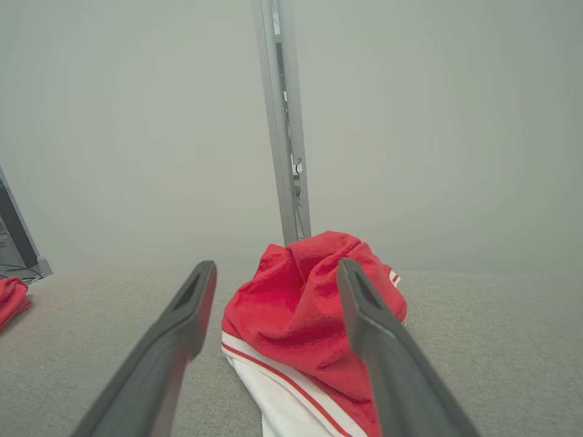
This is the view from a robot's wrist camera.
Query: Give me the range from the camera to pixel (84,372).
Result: 29.3 centimetres.
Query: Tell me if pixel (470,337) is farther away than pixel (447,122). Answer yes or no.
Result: No.
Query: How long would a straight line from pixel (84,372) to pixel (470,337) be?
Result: 39.4 centimetres.
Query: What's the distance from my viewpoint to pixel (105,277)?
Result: 52.1 centimetres.
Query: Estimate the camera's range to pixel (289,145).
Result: 70.2 centimetres.
